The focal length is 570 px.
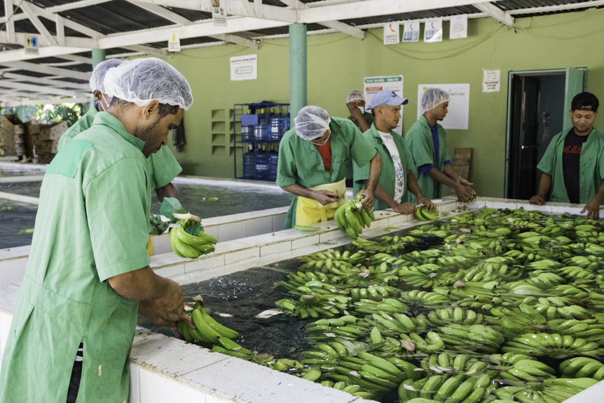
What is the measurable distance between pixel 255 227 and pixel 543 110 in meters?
7.95

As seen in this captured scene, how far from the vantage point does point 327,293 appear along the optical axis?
10.5 ft

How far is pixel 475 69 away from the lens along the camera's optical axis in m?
9.92

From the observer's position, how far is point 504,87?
9.68m

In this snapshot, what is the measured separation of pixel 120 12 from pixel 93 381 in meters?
10.6

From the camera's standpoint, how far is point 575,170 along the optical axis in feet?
20.4

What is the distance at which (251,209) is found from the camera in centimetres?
746

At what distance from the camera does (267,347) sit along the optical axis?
2.49m

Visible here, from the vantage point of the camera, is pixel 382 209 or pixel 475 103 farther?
pixel 475 103

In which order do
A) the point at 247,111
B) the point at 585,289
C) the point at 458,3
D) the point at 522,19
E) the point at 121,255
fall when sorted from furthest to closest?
the point at 247,111, the point at 522,19, the point at 458,3, the point at 585,289, the point at 121,255

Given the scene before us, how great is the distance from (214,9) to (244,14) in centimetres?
62

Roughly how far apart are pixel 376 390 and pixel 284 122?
1028 centimetres

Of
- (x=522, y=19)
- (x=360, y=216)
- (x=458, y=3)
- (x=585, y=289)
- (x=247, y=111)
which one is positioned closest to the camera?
(x=585, y=289)

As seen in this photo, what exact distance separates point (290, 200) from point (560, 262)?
187 inches

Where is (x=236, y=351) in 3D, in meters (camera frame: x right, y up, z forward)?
(-0.28, -0.64, 2.42)

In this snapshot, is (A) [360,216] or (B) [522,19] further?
(B) [522,19]

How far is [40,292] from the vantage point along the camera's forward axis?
1.89 m

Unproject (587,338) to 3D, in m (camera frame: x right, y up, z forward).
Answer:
(1.31, -0.62, 2.61)

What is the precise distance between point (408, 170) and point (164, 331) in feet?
13.4

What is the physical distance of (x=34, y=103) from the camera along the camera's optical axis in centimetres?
2384

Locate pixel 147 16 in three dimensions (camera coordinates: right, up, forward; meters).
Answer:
(-3.05, 3.65, 11.23)

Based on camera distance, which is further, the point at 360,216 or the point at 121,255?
the point at 360,216

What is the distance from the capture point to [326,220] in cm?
512
